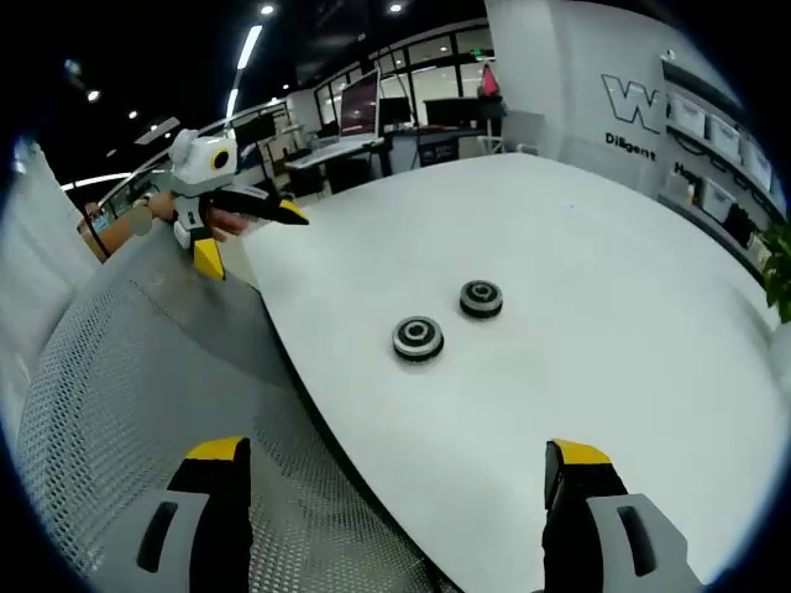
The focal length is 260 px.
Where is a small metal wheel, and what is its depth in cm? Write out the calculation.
Pixel: (418, 340)
Edges: (393, 342), (441, 335)
Size in the image = √((441 - 393)² + (342 - 335)²) = 49 px
Real size ≈ 3.9 cm
Distance = focal length · real size / size in the image = 260 · 3.9 / 49 = 20.7 cm
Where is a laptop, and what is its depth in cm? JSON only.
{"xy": [361, 95], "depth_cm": 60.8}
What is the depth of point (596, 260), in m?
0.29
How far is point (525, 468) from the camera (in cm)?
13.8
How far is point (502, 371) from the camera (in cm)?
19.7
